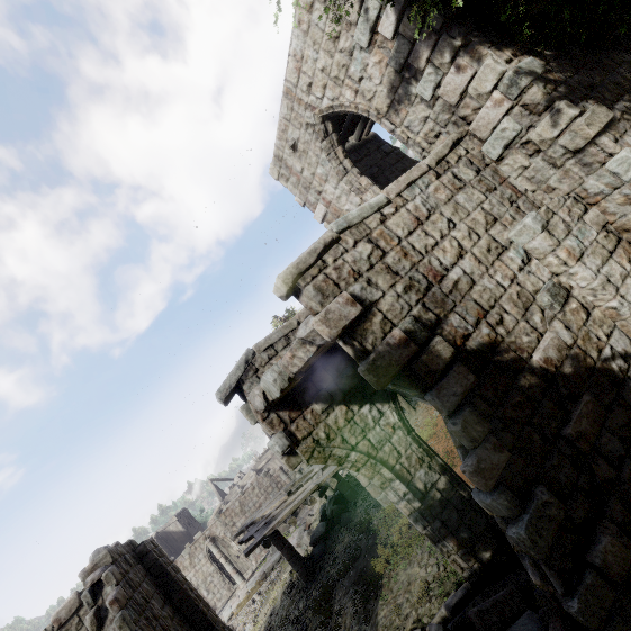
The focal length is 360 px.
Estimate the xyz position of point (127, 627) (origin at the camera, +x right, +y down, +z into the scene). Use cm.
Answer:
(-375, 622, 693)

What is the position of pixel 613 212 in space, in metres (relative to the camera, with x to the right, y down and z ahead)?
(4.89, -1.70, 6.19)

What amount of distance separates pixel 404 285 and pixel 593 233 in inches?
137

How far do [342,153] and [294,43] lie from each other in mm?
2619

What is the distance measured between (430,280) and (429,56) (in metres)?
4.27

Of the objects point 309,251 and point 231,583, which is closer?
point 309,251

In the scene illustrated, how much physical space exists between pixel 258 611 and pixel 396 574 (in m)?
14.0

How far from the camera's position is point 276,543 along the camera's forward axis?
1455 cm

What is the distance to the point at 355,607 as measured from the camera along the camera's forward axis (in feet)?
34.5

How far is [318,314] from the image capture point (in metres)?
4.70

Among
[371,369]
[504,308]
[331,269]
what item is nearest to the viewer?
[371,369]

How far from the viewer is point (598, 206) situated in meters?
6.28

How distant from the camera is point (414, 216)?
5.94m

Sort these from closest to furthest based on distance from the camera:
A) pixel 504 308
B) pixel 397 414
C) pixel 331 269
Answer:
pixel 331 269 < pixel 504 308 < pixel 397 414

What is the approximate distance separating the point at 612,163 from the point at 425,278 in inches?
135

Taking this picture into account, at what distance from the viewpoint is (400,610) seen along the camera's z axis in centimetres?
874

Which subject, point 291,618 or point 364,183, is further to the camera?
point 291,618

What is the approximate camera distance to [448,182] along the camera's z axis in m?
6.46

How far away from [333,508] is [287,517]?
5212 mm

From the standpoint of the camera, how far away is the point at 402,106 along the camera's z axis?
24.7 feet

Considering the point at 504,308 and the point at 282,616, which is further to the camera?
the point at 282,616

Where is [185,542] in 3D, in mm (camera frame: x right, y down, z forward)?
(-15186, 26418, 40763)

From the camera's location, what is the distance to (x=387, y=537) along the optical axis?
11.7 m
